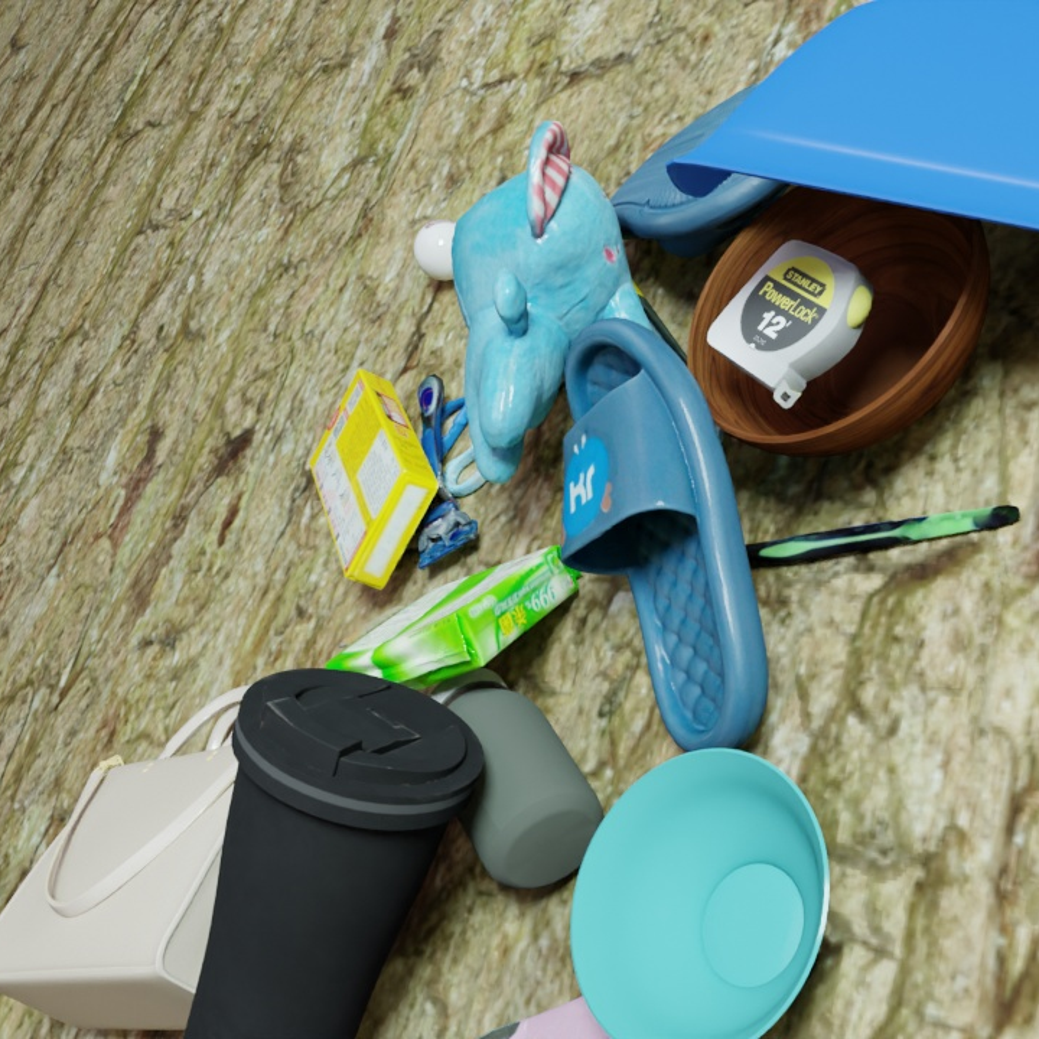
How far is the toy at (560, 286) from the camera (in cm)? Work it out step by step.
Edge pixels: (555, 122), (455, 493)
Actual span: about 20.4 cm
Apparent span = sqrt((555 - 455)^2 + (493 - 122)^2) = 384 px
Focal length: about 1320 px
Depth = focal length * actual span / apparent span = 1320 * 20.4 / 384 = 70.1 cm
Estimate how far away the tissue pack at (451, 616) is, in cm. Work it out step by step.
Edge pixels: (327, 666), (560, 550)
Actual span: about 13.2 cm
Apparent span = sqrt((560 - 327)^2 + (666 - 550)^2) = 260 px
Depth = focal length * actual span / apparent span = 1320 * 13.2 / 260 = 67.0 cm
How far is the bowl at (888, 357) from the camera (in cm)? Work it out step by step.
Edge pixels: (692, 321), (983, 321)
Actual span: about 13.3 cm
Apparent span = 983 - 692 = 291 px
Depth = focal length * actual span / apparent span = 1320 * 13.3 / 291 = 60.3 cm
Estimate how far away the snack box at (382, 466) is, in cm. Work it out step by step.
Edge pixels: (360, 369), (379, 589)
Actual span: about 13.5 cm
Apparent span = sqrt((379 - 360)^2 + (589 - 369)^2) = 221 px
Depth = focal length * actual span / apparent span = 1320 * 13.5 / 221 = 80.6 cm
